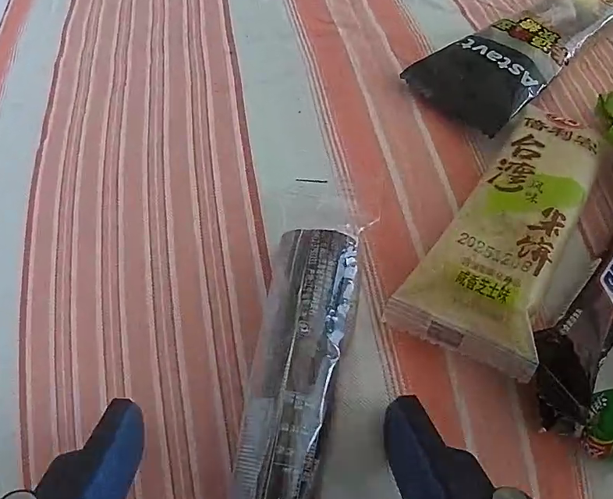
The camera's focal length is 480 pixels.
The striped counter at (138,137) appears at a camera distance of 16.6 centimeters.
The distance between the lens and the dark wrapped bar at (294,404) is 11.4 centimeters.
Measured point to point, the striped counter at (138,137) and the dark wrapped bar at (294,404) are 11.2 centimeters apart.
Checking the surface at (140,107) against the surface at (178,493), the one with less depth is the surface at (178,493).
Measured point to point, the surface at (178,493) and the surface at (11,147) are 14.9 centimeters apart.
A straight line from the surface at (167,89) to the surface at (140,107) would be 1.3 centimeters long.
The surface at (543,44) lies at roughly 17.0 centimeters from the camera.
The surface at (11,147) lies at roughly 16.8 centimeters from the camera.
